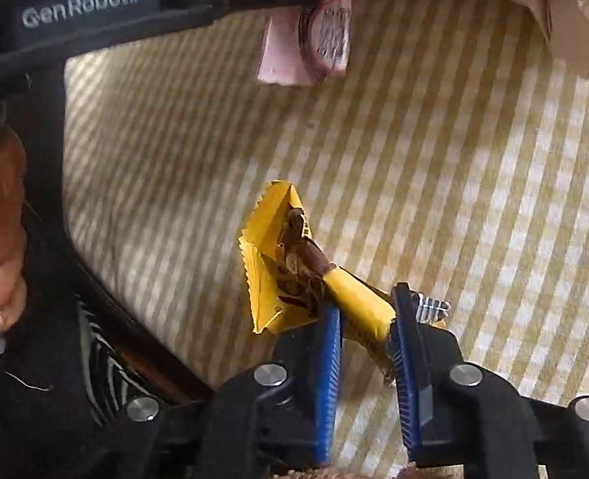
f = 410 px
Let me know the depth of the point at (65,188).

That's 21.4 cm.

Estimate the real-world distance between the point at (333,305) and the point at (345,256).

About 2.6 cm.

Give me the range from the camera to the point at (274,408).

7.4 cm.

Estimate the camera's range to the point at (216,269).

Roughly 14.4 cm.

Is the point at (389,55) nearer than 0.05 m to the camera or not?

No.

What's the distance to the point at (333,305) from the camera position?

Estimated at 9.6 cm.

